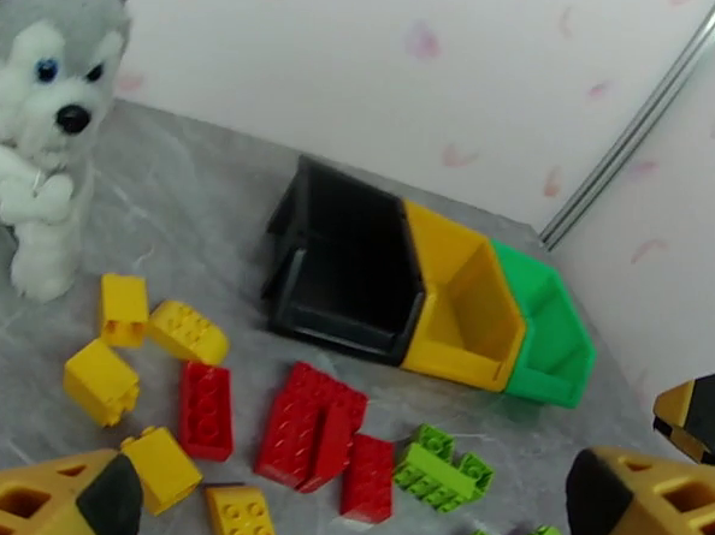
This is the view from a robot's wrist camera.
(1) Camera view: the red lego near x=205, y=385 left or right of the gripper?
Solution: Left.
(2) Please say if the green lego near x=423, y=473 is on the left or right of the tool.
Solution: Right.
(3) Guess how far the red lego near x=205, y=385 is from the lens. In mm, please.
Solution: 317 mm.
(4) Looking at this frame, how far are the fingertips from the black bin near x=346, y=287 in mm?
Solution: 410 mm.
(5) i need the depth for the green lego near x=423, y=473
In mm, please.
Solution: 342 mm.
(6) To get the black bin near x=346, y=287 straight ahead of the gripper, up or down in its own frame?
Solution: Down.
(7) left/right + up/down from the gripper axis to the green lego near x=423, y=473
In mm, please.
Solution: Right by 49 mm and down by 229 mm.
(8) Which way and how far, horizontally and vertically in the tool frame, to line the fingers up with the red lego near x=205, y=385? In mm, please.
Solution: Left by 102 mm and down by 151 mm.
